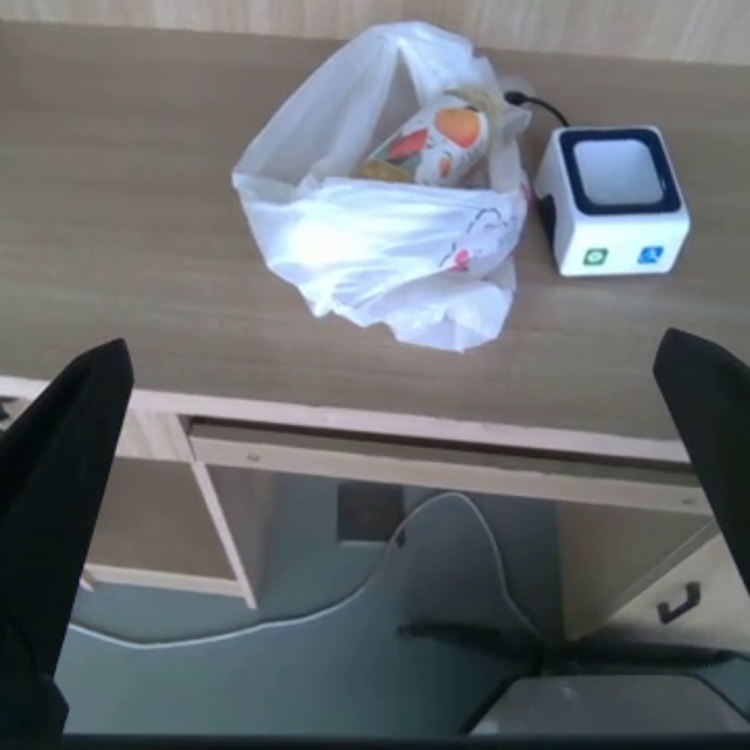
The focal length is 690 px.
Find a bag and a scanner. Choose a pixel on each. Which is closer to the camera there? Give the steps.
Bag: at (378, 198), depth ≈ 43.2 cm
Scanner: at (613, 198), depth ≈ 53.4 cm
Depths: 43.2 < 53.4
Answer: bag
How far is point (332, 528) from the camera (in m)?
1.181
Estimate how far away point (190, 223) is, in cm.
59.4
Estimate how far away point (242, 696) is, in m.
1.032
